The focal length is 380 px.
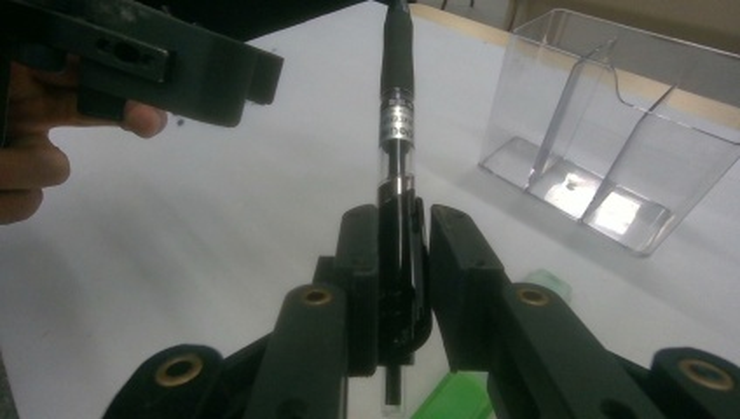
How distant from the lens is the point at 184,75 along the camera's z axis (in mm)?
97

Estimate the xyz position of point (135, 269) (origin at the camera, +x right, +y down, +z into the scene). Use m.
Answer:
(-0.140, 0.036, 0.225)

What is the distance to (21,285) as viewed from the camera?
217mm

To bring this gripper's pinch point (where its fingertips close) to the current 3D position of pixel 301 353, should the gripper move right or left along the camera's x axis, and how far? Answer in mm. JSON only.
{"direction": "left", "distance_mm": 18}

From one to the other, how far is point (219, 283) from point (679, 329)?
0.254 m

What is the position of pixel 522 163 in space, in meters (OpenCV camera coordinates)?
(0.105, -0.032, 0.260)

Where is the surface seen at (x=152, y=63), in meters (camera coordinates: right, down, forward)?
(-0.054, -0.036, 0.094)

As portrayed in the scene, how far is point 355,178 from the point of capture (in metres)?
0.282

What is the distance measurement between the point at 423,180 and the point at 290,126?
12.8 centimetres

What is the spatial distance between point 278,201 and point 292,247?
4.3 centimetres

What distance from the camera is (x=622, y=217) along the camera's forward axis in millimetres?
228

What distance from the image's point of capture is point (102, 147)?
0.999 ft

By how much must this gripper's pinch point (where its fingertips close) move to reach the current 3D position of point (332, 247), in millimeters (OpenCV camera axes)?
(-32, 17, 125)

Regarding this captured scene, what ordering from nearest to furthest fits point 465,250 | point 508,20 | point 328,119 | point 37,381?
point 465,250, point 37,381, point 328,119, point 508,20

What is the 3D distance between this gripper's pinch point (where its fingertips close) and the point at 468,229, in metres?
0.030

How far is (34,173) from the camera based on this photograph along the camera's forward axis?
0.151 m

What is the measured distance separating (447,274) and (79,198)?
0.290 m

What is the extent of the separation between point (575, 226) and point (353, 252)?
22.4 cm

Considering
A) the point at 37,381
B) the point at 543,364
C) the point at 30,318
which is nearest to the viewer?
the point at 543,364

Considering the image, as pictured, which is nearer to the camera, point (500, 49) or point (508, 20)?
point (500, 49)

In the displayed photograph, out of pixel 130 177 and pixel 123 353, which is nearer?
pixel 123 353

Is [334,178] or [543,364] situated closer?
[543,364]

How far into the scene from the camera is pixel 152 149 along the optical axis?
0.998ft

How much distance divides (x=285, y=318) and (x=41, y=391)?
0.195m

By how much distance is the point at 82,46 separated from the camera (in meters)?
0.090

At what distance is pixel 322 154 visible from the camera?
302 mm

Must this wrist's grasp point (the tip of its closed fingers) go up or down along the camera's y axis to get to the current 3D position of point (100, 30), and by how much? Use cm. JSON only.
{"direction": "up", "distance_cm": 4.9}
